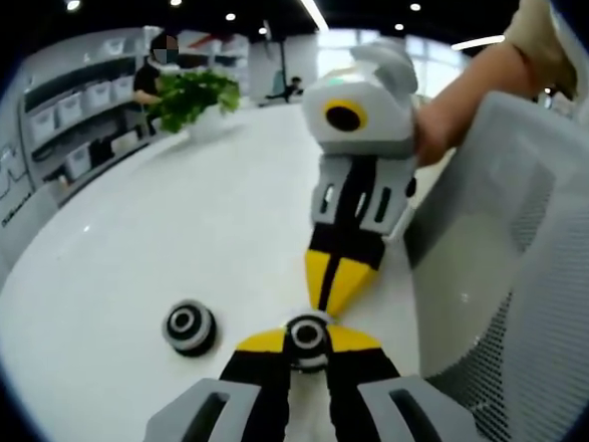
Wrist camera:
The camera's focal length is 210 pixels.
### From the camera, how far is the spot at pixel (199, 138)?
0.698 m

### Tell which is farther away: the spot at pixel (136, 302) or the wheel at (306, 334).
the spot at pixel (136, 302)

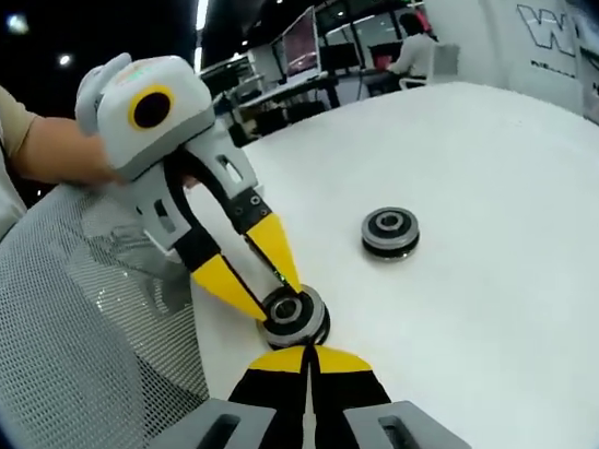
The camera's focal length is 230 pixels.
### From the camera, how far is the wheel at (294, 312)?
0.125 m

### Tell which is farther away: the spot at pixel (207, 173) or the spot at pixel (397, 200).
the spot at pixel (397, 200)

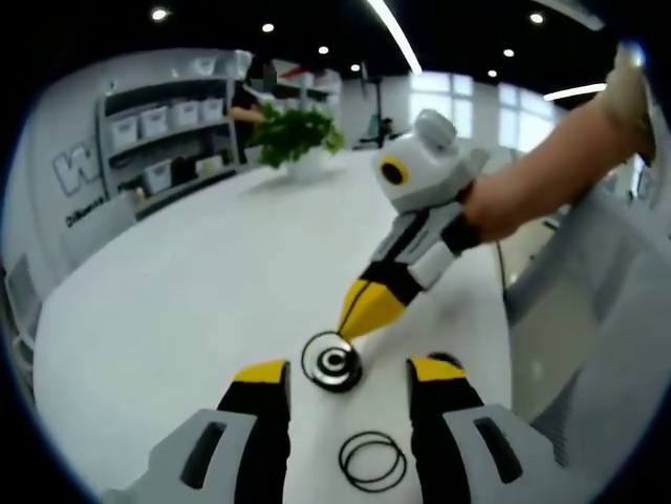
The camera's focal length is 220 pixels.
### From the camera, how far is the wheel at (332, 360)?
0.170 m

### Tell which is farther away: the spot at pixel (337, 82) or the spot at pixel (464, 318).
the spot at pixel (337, 82)

